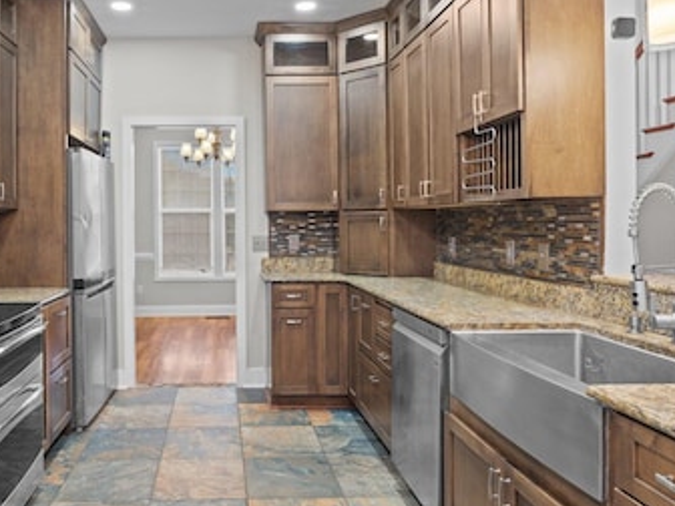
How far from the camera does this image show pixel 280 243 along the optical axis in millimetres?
4429

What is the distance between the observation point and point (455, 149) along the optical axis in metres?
3.06

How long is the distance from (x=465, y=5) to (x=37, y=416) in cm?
269

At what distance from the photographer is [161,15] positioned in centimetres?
370

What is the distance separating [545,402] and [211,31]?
11.4 feet

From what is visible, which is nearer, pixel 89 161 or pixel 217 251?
pixel 89 161

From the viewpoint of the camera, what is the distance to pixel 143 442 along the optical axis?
3236mm

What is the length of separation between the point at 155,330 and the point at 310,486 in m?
4.08

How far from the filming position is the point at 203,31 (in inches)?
162

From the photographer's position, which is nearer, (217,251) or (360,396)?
(360,396)

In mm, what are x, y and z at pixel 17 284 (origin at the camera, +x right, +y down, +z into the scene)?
(-1843, 185, 3130)

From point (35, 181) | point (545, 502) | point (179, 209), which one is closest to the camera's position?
point (545, 502)

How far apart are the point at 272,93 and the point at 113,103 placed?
122 centimetres

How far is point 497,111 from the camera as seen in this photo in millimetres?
2573

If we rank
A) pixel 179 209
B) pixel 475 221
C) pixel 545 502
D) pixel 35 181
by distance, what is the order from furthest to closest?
pixel 179 209 → pixel 475 221 → pixel 35 181 → pixel 545 502

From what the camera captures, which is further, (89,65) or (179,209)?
(179,209)

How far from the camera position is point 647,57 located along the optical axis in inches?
167

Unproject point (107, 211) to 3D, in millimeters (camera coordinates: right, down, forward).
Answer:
(-1559, -276, 3760)

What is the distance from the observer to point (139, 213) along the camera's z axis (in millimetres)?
7144

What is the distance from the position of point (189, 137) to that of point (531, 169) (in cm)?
542

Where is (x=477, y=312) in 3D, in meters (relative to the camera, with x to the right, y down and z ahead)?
(0.55, 0.24, 2.64)

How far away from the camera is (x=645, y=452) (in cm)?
136

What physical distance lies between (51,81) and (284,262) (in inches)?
82.1
